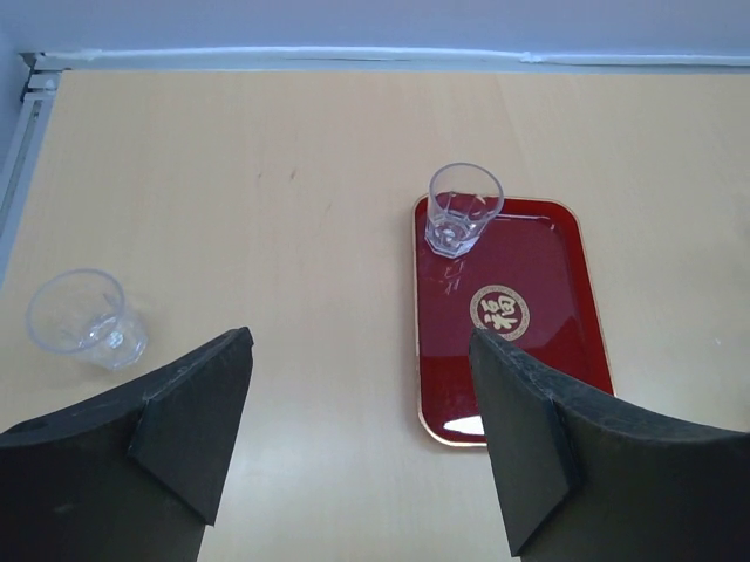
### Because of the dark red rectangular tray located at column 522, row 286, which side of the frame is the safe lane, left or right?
left

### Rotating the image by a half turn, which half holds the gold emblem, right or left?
left

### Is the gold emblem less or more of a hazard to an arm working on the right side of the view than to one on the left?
more

